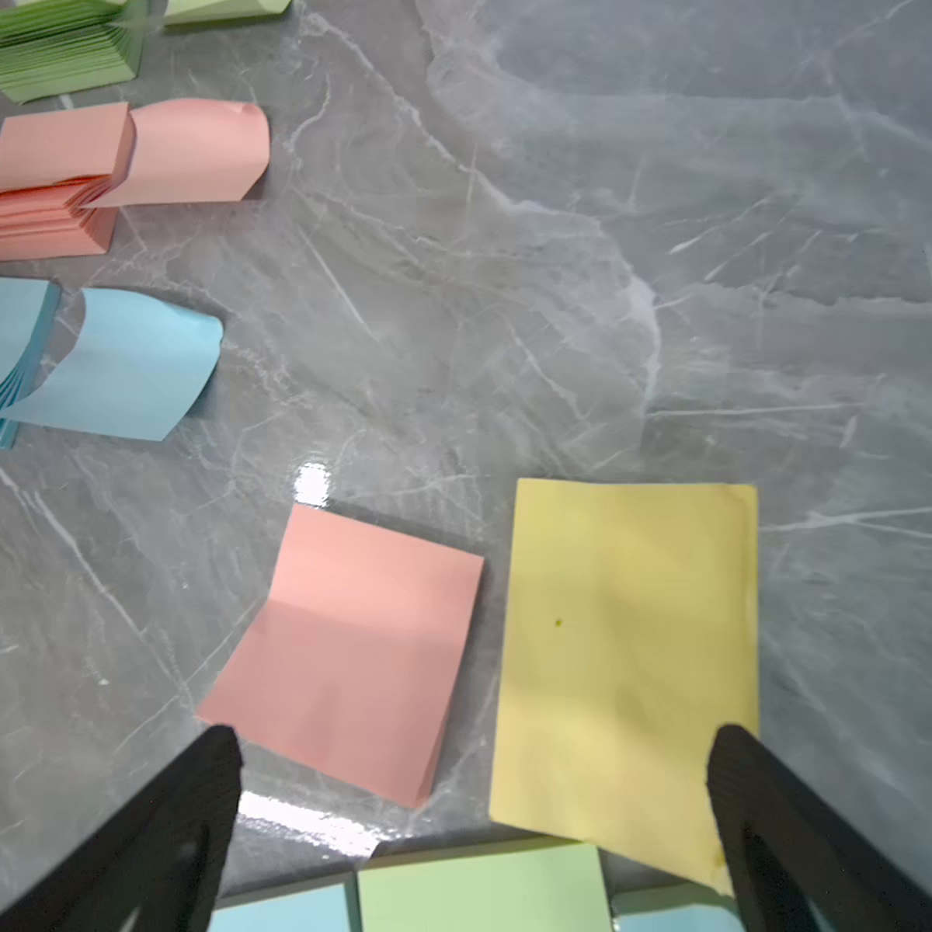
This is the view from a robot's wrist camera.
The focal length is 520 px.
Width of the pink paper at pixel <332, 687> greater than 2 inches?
yes
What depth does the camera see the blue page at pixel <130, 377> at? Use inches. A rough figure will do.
Relative to the camera, the blue page at pixel <130, 377> sits at a depth of 9 inches.
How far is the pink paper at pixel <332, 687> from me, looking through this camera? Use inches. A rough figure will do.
The camera sees the pink paper at pixel <332, 687> at a depth of 7 inches.
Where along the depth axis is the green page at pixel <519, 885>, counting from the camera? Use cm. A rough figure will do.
Seen from the camera, the green page at pixel <519, 885> lies at a depth of 16 centimetres.
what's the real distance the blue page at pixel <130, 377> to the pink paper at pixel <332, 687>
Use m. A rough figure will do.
Going straight from the blue page at pixel <130, 377> to the pink paper at pixel <332, 687> covers 0.16 metres.
